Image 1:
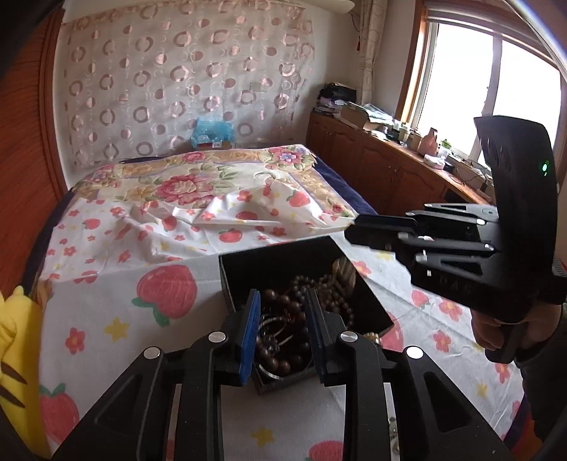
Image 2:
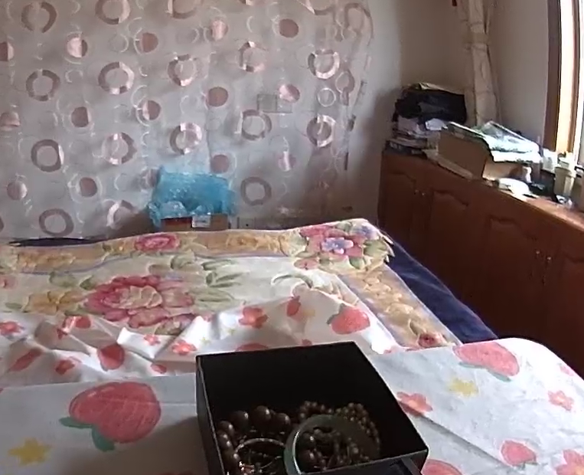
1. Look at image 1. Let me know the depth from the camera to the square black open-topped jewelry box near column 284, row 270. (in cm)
Roughly 24.2 cm from the viewpoint.
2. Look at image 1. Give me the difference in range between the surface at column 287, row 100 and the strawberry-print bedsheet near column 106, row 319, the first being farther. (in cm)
Looks like 157.1 cm.
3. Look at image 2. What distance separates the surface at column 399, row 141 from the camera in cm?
About 234.5 cm from the camera.
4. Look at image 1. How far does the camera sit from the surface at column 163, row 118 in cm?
Approximately 141.3 cm.
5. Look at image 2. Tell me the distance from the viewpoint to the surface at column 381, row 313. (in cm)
Roughly 114.9 cm from the viewpoint.
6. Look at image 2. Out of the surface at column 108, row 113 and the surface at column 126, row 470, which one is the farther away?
The surface at column 108, row 113 is deeper.
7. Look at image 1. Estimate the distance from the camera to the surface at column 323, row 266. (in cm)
It's roughly 25.7 cm from the lens.
